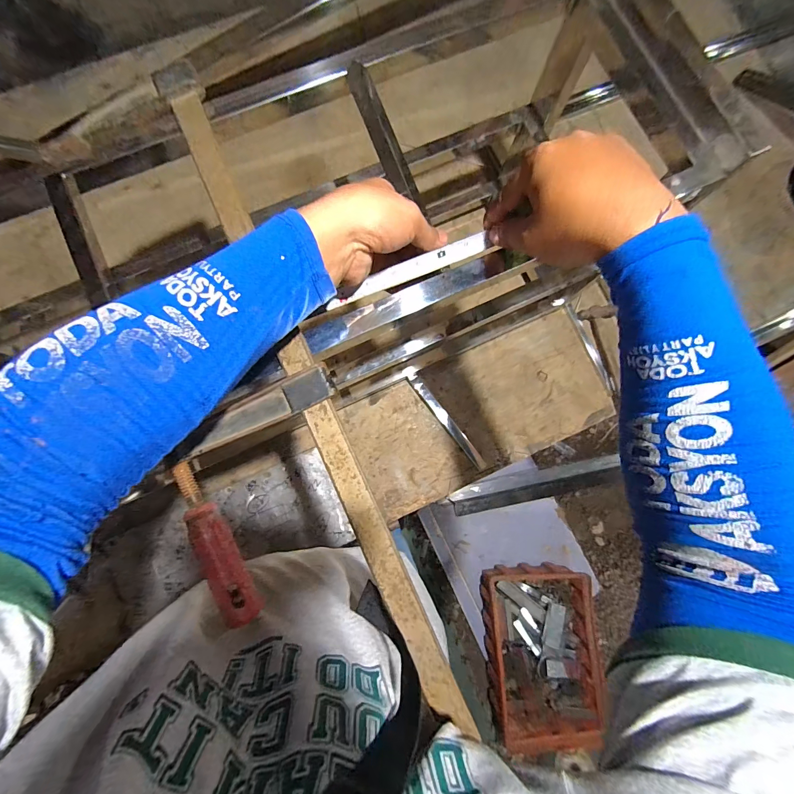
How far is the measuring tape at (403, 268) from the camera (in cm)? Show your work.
Edges: (326, 305), (492, 245)
Real size: about 17.2 cm
Size in pixels = sqrt((492 - 326)^2 + (305 - 245)^2) = 177 px
Focal length: about 340 px
Depth = focal length * real size / size in pixels = 340 * 17.2 / 177 = 33.0 cm
